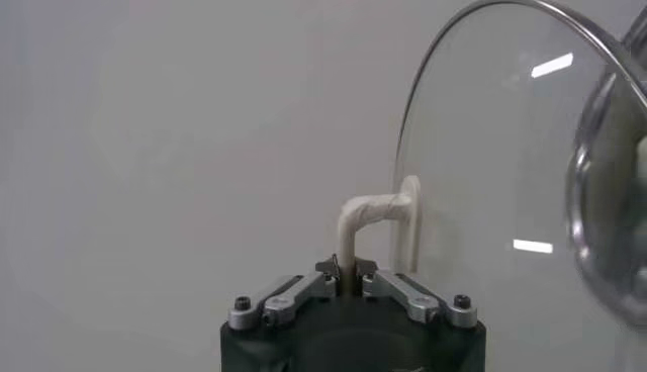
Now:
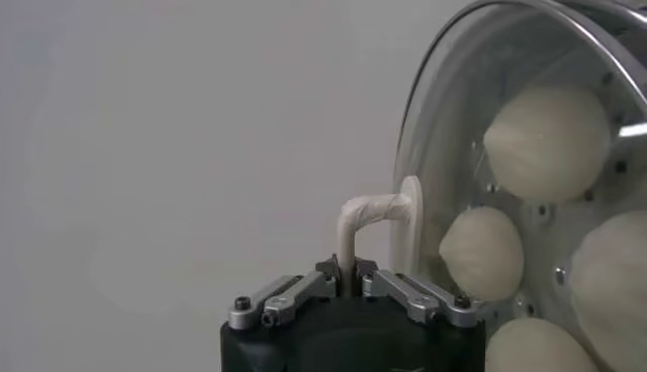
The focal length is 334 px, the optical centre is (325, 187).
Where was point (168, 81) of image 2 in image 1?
[359, 22]
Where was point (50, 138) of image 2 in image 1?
[257, 55]
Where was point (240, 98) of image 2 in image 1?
[416, 44]
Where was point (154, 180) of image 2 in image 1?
[328, 102]
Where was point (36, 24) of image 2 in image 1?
out of view
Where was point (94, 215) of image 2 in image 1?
[274, 122]
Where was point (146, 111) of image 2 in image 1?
[335, 44]
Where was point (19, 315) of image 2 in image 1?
[201, 191]
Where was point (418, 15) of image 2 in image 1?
out of view
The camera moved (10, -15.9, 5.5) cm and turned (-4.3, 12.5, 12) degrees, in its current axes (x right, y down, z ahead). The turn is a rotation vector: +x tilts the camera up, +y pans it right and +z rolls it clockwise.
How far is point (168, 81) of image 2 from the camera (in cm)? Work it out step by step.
In image 1: (359, 22)
Lens distortion: small
Corrected for the turn = (359, 22) rotated by (4.3, -12.5, -12) degrees = (246, -9)
Shift in y = -9 − 81 = -90 px
Pixels from centre = -9 − 187 = -196 px
Depth = (focal length × move down − pixels from centre × move ahead) / shift = (334 × (-15.9) − (-196) × 5.5) / (-90) = (-5310.6 − (-1078)) / (-90) = -4232.6 / (-90) = 47.0 cm
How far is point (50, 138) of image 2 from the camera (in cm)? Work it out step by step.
In image 1: (257, 55)
Lens distortion: small
Corrected for the turn = (257, 55) rotated by (4.3, -12.5, -12) degrees = (140, 40)
Shift in y = 40 − 138 = -98 px
Pixels from centre = 40 − 187 = -147 px
Depth = (focal length × move down − pixels from centre × move ahead) / shift = (334 × (-15.9) − (-147) × 5.5) / (-98) = (-5310.6 − (-808.5)) / (-98) = -4502.1 / (-98) = 45.9 cm
